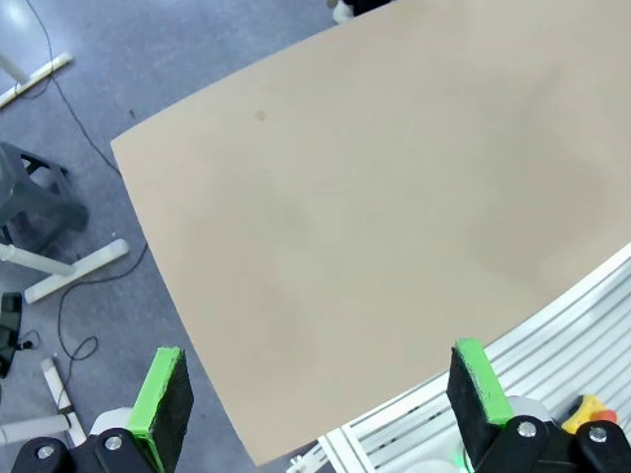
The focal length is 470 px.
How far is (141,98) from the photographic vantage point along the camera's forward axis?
5.915 ft

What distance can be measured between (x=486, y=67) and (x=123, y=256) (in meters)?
1.416

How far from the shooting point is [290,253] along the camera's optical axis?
711 mm

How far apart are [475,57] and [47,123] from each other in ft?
5.989

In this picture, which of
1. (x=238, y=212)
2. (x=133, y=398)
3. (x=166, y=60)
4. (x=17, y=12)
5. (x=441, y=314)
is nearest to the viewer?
(x=441, y=314)

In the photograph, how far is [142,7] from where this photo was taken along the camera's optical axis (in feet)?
6.299

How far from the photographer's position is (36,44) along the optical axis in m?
1.927

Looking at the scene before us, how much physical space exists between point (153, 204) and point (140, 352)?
1.029 metres

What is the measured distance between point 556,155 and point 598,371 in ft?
1.382

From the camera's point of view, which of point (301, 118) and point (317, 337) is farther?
point (301, 118)

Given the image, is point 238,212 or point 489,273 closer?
point 489,273

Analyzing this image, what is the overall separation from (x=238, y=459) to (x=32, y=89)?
1845mm

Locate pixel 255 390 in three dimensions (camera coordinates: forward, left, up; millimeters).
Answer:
(666, 89, -228)

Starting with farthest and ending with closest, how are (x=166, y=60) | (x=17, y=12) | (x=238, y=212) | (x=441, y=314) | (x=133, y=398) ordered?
1. (x=17, y=12)
2. (x=166, y=60)
3. (x=133, y=398)
4. (x=238, y=212)
5. (x=441, y=314)

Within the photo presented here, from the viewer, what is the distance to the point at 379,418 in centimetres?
77.9

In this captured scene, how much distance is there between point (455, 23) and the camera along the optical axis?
791mm

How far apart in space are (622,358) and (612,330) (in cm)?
6.3

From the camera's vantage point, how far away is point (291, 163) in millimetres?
746

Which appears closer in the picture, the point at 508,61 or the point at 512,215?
the point at 512,215

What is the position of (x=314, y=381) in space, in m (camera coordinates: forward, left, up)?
(0.664, 0.001, -0.212)

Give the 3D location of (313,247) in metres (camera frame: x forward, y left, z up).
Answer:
(0.711, 0.003, -0.017)

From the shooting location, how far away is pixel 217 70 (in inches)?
70.95

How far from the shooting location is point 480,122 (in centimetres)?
74.2
